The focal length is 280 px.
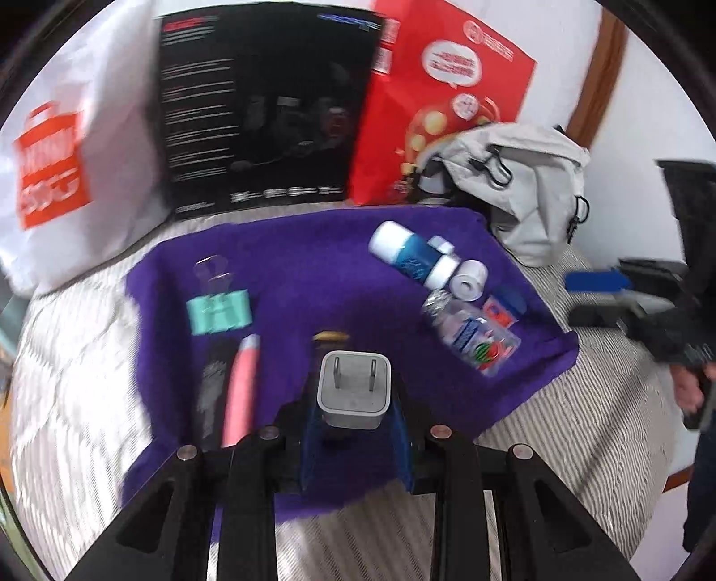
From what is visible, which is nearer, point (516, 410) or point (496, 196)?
point (516, 410)

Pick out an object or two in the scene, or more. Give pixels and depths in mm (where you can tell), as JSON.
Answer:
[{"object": "white bag", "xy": [67, 157]}, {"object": "pink pen", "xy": [242, 389], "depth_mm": 150}, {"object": "teal binder clip", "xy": [218, 313], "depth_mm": 179}, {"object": "clear bottle", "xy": [475, 335]}, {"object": "white plug charger", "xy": [354, 387], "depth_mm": 102}, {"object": "small white roll", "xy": [468, 279], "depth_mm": 233}]

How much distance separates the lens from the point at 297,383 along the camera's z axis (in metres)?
0.173

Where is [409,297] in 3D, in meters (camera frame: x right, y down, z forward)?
(0.049, -0.011, 0.237)

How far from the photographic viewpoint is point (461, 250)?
0.289 m

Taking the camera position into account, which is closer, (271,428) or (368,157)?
(271,428)

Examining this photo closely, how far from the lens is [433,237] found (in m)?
0.265

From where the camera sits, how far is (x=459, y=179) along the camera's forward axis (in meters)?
0.270

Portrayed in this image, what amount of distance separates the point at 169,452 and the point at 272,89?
286 mm

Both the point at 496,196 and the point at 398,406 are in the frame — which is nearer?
the point at 398,406

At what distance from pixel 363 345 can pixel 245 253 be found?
4.88 inches

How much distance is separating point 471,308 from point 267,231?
0.177 metres

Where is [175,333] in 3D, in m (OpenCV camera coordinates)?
(-0.124, 0.017, 0.162)

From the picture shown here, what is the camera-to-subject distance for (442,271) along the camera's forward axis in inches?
8.68

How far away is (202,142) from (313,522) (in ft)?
1.045

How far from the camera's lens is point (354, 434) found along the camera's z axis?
160mm

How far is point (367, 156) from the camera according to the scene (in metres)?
0.273

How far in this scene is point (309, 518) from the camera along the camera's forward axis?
0.127m
